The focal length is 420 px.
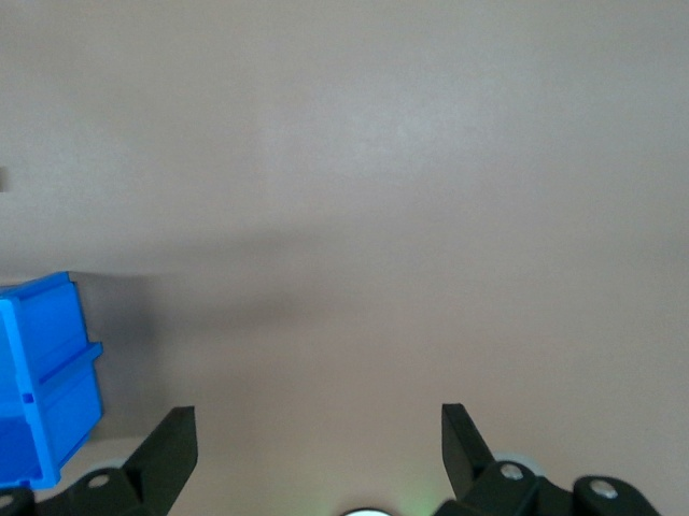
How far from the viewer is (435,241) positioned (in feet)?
2.050

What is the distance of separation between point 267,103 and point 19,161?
0.358 meters

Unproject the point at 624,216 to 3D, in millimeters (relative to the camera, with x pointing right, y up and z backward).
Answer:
(421, 65, -625)

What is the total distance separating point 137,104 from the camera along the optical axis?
1.872ft

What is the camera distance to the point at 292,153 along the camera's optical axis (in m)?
0.592

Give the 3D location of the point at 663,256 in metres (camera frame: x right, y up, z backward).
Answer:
(0.491, 0.005, -0.640)

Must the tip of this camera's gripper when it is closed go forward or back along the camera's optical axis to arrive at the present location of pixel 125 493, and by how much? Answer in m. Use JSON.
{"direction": "back", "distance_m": 0.065}

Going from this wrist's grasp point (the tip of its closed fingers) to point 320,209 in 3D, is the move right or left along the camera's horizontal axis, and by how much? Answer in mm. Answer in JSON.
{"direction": "left", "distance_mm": 28}

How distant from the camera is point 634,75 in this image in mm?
584

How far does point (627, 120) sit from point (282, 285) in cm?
55.8

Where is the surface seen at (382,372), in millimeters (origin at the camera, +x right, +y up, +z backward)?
(57, -181, -666)

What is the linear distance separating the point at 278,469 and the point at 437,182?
0.535m

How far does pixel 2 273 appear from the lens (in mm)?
613

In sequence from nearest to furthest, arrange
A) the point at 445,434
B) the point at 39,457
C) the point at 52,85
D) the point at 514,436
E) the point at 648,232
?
the point at 445,434 < the point at 39,457 < the point at 52,85 < the point at 648,232 < the point at 514,436

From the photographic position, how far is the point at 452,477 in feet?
0.439

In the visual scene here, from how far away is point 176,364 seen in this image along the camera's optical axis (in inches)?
25.70

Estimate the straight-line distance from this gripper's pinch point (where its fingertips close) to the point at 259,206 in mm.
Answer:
477

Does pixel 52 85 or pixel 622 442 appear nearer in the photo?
pixel 52 85

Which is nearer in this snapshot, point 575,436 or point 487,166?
point 487,166

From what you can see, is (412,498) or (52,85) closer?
(52,85)

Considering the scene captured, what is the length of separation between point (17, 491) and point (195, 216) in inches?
21.23

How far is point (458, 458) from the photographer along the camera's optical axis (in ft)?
0.417

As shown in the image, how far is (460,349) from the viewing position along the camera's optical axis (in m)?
0.662

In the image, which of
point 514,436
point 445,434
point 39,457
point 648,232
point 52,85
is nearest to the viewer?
point 445,434

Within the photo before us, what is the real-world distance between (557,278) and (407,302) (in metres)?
0.235

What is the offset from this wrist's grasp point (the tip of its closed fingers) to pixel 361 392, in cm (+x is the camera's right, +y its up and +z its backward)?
(3.4, -15.6, -50.8)

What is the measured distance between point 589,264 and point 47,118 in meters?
0.816
